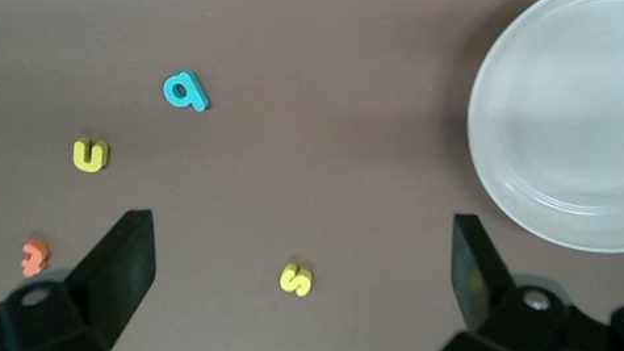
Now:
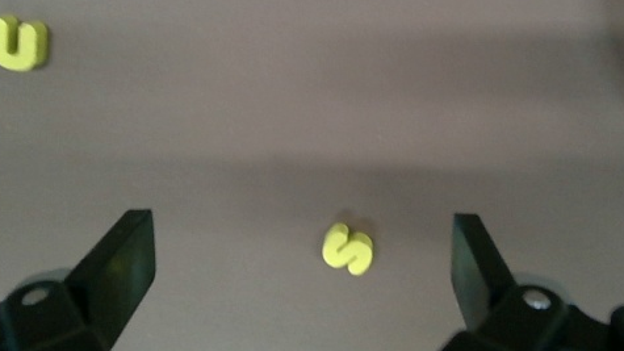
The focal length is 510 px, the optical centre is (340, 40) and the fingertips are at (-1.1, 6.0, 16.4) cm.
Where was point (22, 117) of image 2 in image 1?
[91, 198]
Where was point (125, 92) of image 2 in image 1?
[155, 184]
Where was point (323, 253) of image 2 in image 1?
[280, 282]
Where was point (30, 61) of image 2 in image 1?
[97, 166]
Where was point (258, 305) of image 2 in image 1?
[239, 315]
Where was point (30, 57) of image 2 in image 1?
[97, 163]
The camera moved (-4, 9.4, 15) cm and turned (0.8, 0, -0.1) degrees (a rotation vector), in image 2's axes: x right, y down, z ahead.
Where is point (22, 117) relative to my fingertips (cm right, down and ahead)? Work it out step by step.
Same point in image 1: (91, 198)
Lens distortion: small
With the camera's turn undone = (91, 198) rotated by (-0.8, 0, 0.1) degrees = (90, 205)
Disparity in y = 205 - 117 = 88 px
Pixels from centre = 205 - 40 = 165 px
Depth = (focal length * move down - pixels from centre * move ahead) / disparity = (510 * 9.4 - 165 * 15) / 88 = (4794 - 2475) / 88 = 2319 / 88 = 26.4 cm
Right of the camera ~ -16.6 cm
Down from the camera ~ 4.0 cm
From the fingertips = (right, down, depth) - fingertips = (-16.6, 4.0, 26.4) - (-1.1, 6.0, 16.4) = (-15.5, -2.0, 10.0) cm
If I closed now, would that point be between the fingertips? no
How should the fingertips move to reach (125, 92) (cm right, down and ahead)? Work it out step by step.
Same point in image 1: (155, 184)
Lens distortion: small
With the camera's turn undone = (155, 184) rotated by (-0.8, 0, 0.1) degrees = (154, 191)
Disparity in y = 191 - 92 = 99 px
Pixels from centre = 191 - 40 = 151 px
Depth = (focal length * move down - pixels from centre * move ahead) / disparity = (510 * 9.4 - 151 * 15) / 99 = (4794 - 2265) / 99 = 2529 / 99 = 25.5 cm
Right of the camera = (x - centre x) * depth / focal length = (125 - 340) * 25.5 / 510 = -10.8 cm
Down from the camera = (y - centre y) * depth / focal length = (92 - 40) * 25.5 / 510 = 2.6 cm
From the fingertips = (right, down, depth) - fingertips = (-10.8, 2.6, 25.5) - (-1.1, 6.0, 16.4) = (-9.7, -3.4, 9.1) cm
If I closed now, would that point be between the fingertips? no
